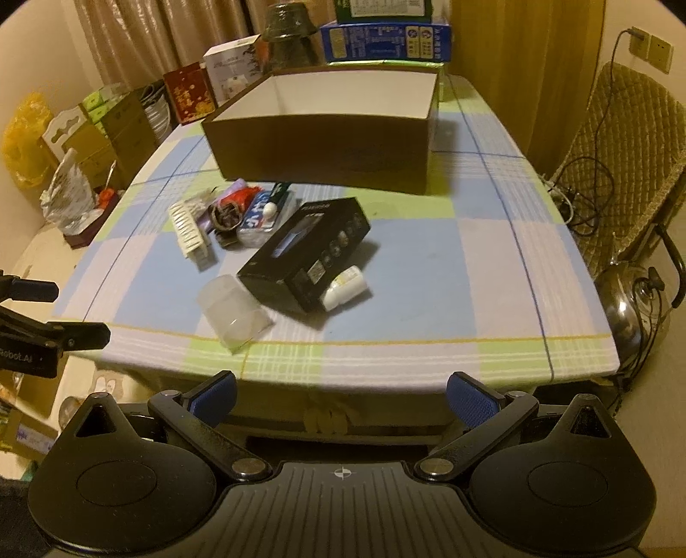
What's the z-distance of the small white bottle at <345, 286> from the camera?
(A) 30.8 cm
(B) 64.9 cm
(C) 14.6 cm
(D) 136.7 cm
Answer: (A)
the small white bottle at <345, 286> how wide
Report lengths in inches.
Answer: 1.0 in.
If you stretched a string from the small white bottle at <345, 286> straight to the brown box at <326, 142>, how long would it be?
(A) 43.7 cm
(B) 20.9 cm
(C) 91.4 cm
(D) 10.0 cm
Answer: (B)
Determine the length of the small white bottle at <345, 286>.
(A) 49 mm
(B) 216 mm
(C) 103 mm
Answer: (A)
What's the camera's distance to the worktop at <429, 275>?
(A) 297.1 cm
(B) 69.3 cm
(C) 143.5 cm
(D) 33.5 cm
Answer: (D)
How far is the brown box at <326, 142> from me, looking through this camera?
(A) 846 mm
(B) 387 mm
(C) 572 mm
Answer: (B)
